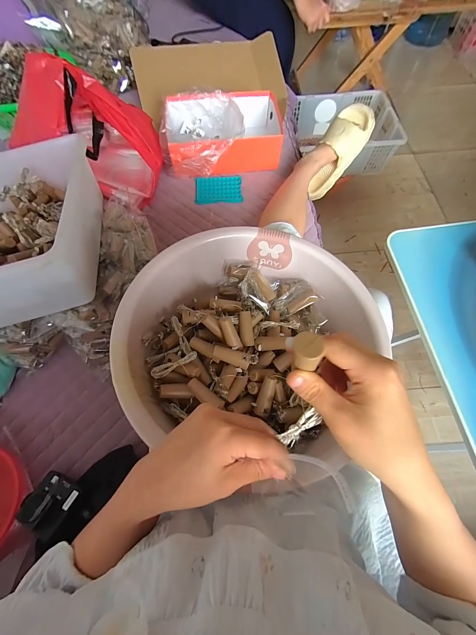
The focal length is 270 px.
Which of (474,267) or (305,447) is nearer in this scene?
(305,447)

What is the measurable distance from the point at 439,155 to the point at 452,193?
27.5cm

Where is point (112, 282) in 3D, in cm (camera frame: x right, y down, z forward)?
(-22.9, -6.3, 49.8)

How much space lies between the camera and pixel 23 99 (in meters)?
0.584

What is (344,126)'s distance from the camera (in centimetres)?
70.5

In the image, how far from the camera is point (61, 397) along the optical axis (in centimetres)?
53.2

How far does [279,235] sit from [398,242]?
341 millimetres

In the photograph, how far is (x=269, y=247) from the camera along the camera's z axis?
42.2 cm

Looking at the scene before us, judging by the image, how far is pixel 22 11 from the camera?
80.1 cm

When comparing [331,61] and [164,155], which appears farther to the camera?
[331,61]

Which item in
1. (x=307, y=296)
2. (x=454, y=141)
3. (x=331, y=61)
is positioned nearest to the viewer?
(x=307, y=296)

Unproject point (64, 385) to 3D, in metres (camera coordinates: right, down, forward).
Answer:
(-0.342, 0.134, 0.539)

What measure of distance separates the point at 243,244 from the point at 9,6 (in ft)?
3.582

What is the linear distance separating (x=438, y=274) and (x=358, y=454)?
537 mm

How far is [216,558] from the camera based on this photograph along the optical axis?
0.644 ft

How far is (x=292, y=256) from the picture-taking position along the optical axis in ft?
1.394

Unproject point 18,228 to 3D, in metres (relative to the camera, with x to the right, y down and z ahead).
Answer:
(-0.347, -0.141, 0.431)

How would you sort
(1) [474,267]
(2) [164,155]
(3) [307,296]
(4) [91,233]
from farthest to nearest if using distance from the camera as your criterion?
(2) [164,155], (1) [474,267], (4) [91,233], (3) [307,296]

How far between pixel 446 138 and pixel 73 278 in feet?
6.139

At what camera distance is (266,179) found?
749 millimetres

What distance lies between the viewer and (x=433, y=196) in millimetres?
1283

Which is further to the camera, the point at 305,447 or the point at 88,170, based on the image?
the point at 88,170

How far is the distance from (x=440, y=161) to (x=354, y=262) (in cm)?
80.3
